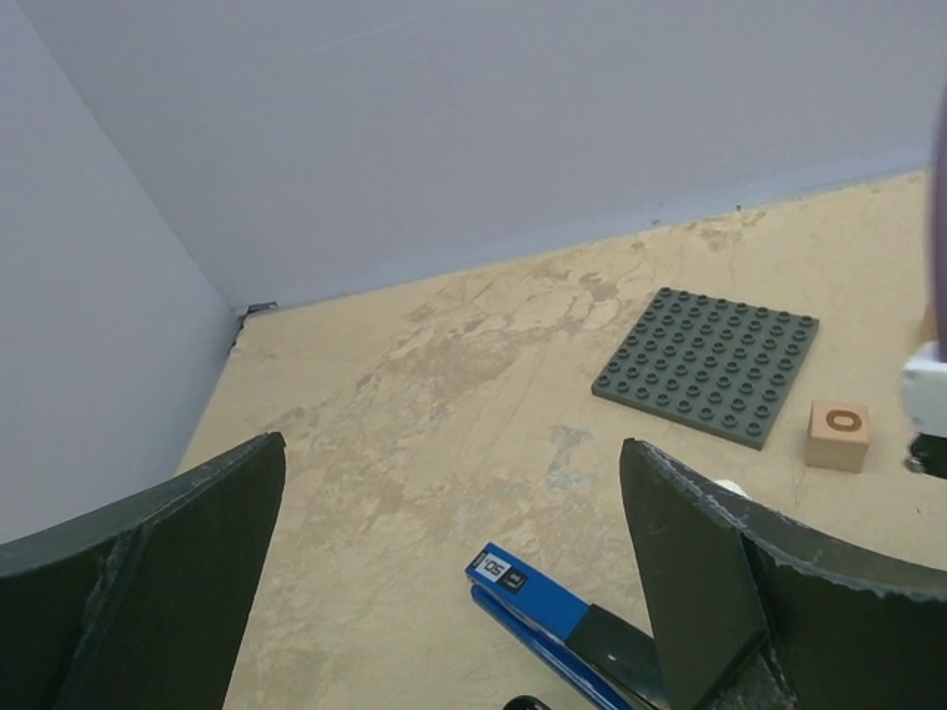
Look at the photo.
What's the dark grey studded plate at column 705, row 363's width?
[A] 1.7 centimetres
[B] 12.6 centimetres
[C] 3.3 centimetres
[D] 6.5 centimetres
B
